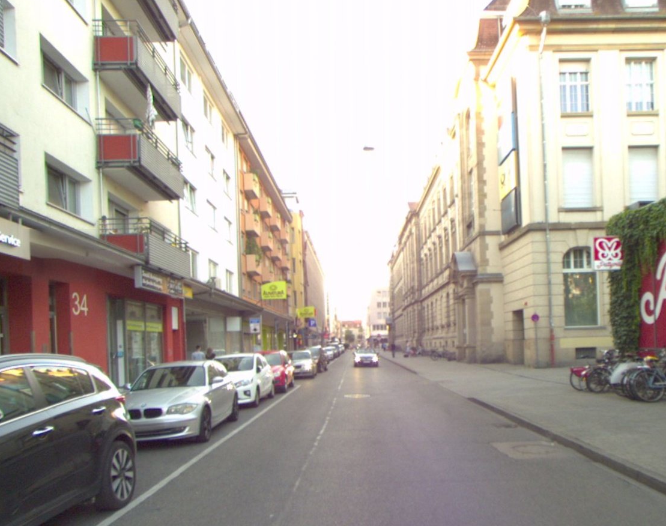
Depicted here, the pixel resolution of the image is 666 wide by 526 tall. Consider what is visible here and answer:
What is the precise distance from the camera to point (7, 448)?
4.14 metres

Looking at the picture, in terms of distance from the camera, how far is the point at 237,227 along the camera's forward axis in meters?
36.0

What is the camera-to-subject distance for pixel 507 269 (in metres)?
31.8

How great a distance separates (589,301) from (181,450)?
2398cm

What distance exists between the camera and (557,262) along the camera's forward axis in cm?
2705

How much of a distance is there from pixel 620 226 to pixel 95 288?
15289mm

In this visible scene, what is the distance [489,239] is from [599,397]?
65.5 ft

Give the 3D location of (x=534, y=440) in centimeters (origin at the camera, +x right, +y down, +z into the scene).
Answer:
(354, 308, 894)

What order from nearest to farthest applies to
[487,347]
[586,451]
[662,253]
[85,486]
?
[85,486], [586,451], [662,253], [487,347]

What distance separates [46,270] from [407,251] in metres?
69.7

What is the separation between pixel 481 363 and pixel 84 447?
29516 millimetres

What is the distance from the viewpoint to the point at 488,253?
33.0 meters

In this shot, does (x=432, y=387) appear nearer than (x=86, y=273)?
No

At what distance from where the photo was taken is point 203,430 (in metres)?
9.25

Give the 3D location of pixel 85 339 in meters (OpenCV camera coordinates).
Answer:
(-6.57, 2.14, 15.13)

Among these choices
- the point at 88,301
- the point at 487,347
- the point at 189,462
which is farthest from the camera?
the point at 487,347

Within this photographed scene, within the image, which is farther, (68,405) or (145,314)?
(145,314)

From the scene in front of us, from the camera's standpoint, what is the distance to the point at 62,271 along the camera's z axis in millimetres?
11943

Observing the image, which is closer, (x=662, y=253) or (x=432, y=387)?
(x=662, y=253)

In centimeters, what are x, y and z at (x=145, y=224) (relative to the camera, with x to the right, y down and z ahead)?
(-643, -120, 2011)

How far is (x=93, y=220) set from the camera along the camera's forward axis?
1621 cm

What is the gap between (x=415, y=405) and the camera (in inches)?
573

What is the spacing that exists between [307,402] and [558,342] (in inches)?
630
